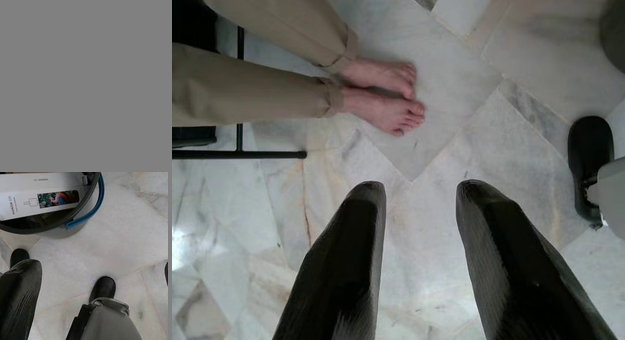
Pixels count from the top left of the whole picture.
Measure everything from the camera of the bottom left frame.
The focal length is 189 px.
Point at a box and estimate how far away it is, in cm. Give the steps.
Pixel: (27, 195)
Edges: (25, 173), (26, 216)
Size in pixels = sqrt((26 - 25)**2 + (216 - 173)**2) = 43 px
Actual size ~ 10.4 cm
Depth = focal length * actual size / size in pixels = 189 * 10.4 / 43 = 45.7 cm
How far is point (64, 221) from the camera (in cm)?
35.6
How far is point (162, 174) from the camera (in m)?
0.606
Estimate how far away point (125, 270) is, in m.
0.608
